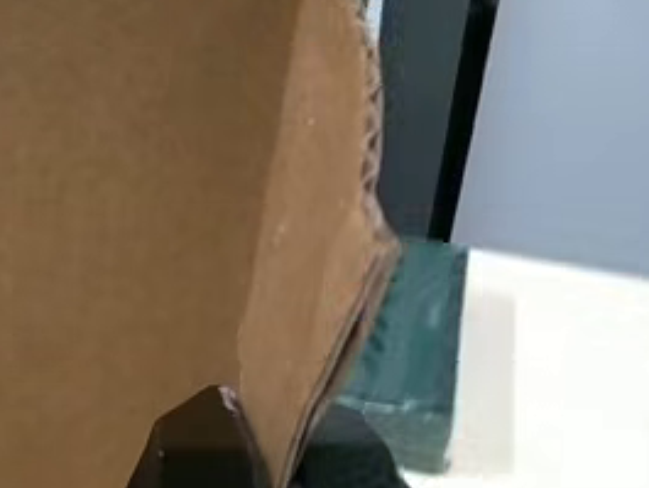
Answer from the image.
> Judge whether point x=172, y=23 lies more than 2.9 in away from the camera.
yes
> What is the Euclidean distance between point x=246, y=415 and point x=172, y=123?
1.9 in
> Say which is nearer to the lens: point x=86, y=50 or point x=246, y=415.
point x=246, y=415
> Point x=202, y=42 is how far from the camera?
4.5 in
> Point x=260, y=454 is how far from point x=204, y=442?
0.2 in
